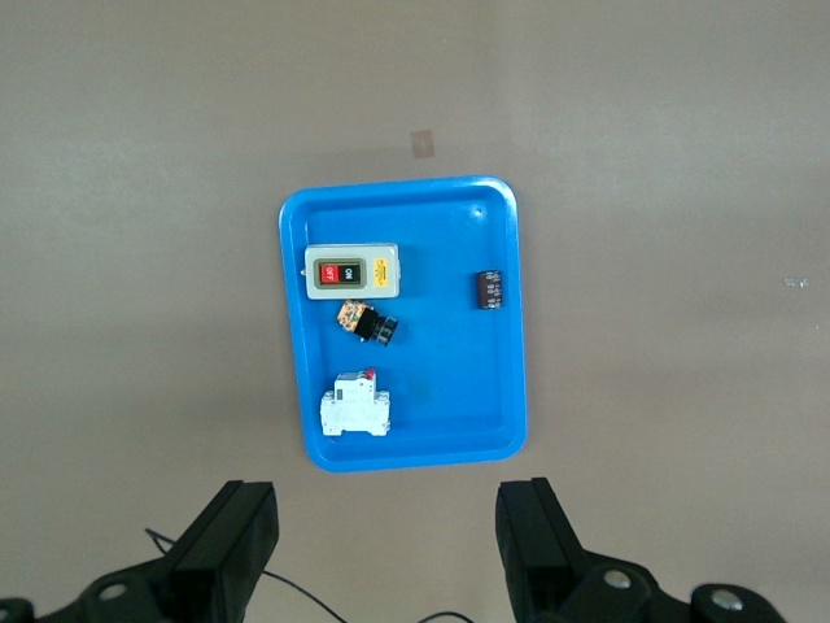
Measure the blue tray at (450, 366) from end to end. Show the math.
Actual span ≈ 32.8 cm
Edge pixels: (394, 182), (416, 465)
Span in pixels = √((416 - 394)² + (465 - 182)²) = 284 px
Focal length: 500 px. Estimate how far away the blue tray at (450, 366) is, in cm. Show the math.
Distance = focal length × actual span / span in pixels = 500 × 32.8 / 284 = 57.7 cm
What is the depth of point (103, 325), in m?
0.59
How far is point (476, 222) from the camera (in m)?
0.58
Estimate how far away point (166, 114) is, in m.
0.55
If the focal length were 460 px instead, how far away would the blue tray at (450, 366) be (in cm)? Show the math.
Distance = focal length × actual span / span in pixels = 460 × 32.8 / 284 = 53.1 cm
